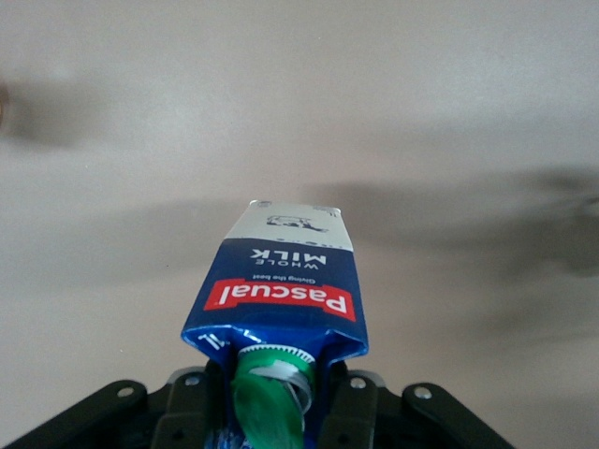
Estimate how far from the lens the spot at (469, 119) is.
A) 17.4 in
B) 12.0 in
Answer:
A) 17.4 in
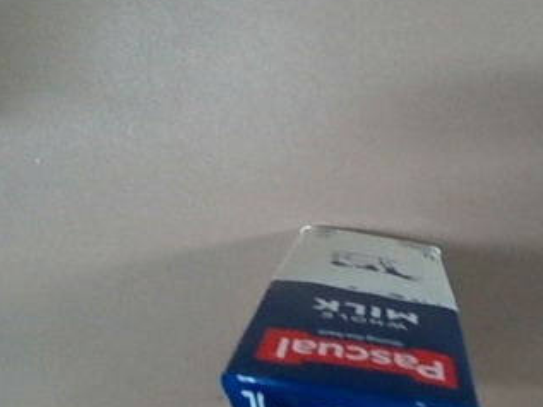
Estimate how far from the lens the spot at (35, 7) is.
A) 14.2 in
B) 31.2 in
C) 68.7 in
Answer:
A) 14.2 in
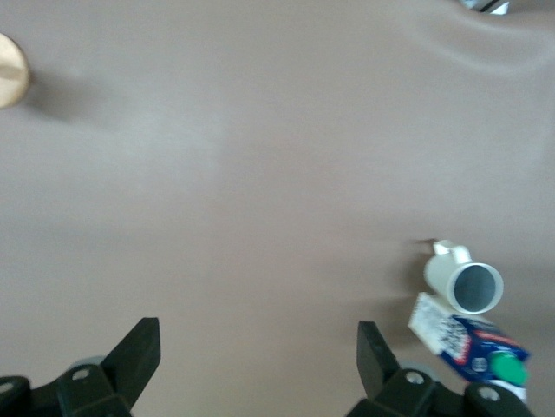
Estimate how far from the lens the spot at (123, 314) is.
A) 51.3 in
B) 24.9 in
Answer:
B) 24.9 in
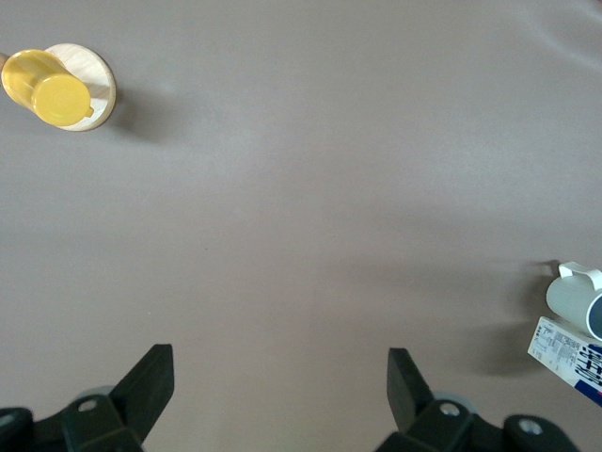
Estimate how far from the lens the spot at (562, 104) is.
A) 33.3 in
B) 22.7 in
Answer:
B) 22.7 in
